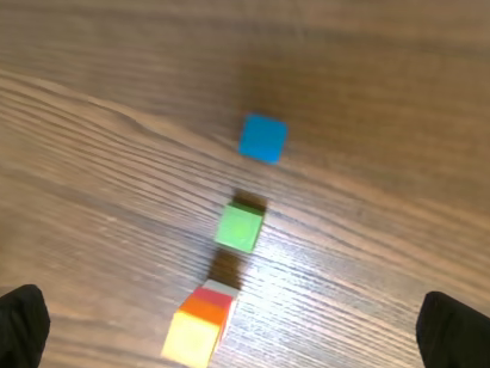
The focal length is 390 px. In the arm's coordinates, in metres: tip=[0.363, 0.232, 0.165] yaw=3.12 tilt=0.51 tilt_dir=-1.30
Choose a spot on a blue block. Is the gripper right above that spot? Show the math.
Blue block: at (264, 134)
Going straight down, the gripper lands at: (272, 228)
Offset right in the image ≈ -0.005 m
Offset up in the image ≈ 0.064 m
Image right, in the arm's axes = (cos(yaw), sin(yaw)) = (cos(3.12), sin(3.12)) = (-1.000, 0.022)
Image up, in the arm's axes = (-sin(yaw), cos(yaw)) = (-0.022, -1.000)
Move = offset right × image right + offset up × image up = -0.005 × (-1.000, 0.022) + 0.064 × (-0.022, -1.000) = (0.004, -0.064) m
Goal = tip + move = (0.363, 0.232) + (0.004, -0.064) = (0.367, 0.168) m
Distance to move = √(0.004² + (-0.064)²) = 0.064 m
Lined up (within 0.02 m)? 0.064 ≥ 0.02, so no
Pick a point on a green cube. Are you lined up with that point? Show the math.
Green cube: at (240, 225)
Going straight down, the gripper lands at: (272, 228)
Offset right in the image ≈ -0.019 m
Offset up in the image ≈ 0.005 m
Image right, in the arm's axes = (cos(yaw), sin(yaw)) = (cos(3.12), sin(3.12)) = (-1.000, 0.022)
Image up, in the arm's axes = (-sin(yaw), cos(yaw)) = (-0.022, -1.000)
Move = offset right × image right + offset up × image up = -0.019 × (-1.000, 0.022) + 0.005 × (-0.022, -1.000) = (0.019, -0.005) m
Goal = tip + move = (0.363, 0.232) + (0.019, -0.005) = (0.382, 0.227) m
Distance to move = √(0.019² + (-0.005)²) = 0.01965 m
Lined up (within 0.02 m)? 0.01965 < 0.02, so yes
